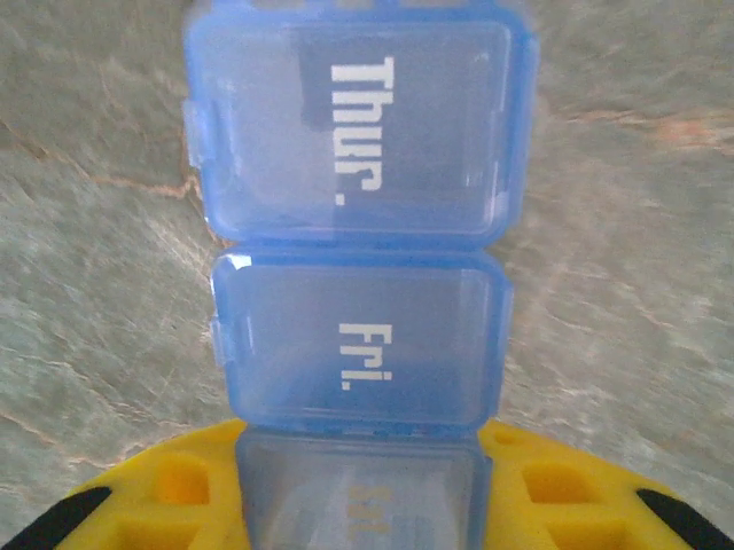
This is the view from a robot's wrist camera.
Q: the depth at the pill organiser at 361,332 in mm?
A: Approximately 69 mm
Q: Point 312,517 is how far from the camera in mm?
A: Approximately 69 mm
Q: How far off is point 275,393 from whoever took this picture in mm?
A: Approximately 73 mm
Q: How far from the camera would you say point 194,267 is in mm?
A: Approximately 156 mm
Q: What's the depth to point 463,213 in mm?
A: Approximately 65 mm
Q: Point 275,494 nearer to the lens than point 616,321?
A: Yes
